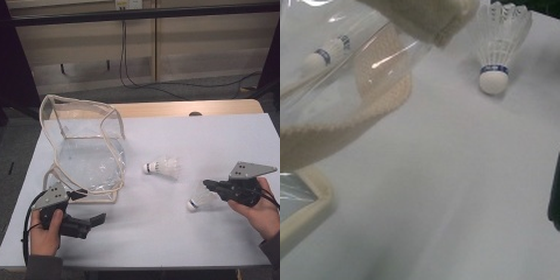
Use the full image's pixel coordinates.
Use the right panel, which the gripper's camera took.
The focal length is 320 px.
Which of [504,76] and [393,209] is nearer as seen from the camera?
[393,209]

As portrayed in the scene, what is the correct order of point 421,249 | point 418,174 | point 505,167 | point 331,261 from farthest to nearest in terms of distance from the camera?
point 505,167 > point 418,174 > point 421,249 > point 331,261

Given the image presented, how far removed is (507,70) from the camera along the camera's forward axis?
0.323m

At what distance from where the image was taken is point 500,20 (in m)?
0.329

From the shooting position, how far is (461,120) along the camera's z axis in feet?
0.915

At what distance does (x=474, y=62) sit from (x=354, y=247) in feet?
0.874

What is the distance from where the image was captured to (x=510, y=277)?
180 millimetres

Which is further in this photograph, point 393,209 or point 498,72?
point 498,72

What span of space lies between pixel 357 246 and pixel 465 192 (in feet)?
0.276

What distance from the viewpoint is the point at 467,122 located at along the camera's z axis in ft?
0.914

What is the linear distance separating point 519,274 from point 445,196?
0.059 meters

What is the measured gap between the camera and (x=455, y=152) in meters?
0.246

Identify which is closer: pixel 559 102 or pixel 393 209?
pixel 393 209

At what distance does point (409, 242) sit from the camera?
0.177m

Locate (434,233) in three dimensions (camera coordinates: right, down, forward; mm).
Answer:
(8, 53, 186)

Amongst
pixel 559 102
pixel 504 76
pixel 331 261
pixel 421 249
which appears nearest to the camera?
pixel 331 261

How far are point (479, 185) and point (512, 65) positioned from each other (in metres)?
0.207

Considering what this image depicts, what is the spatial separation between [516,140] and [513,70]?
13.0cm

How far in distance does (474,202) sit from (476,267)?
4.6 centimetres

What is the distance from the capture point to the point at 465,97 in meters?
0.310

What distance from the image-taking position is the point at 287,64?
0.910ft

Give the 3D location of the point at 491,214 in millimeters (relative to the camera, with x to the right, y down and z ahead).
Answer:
(43, 46, 210)

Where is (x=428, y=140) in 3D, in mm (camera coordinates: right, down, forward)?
(6, 0, 248)
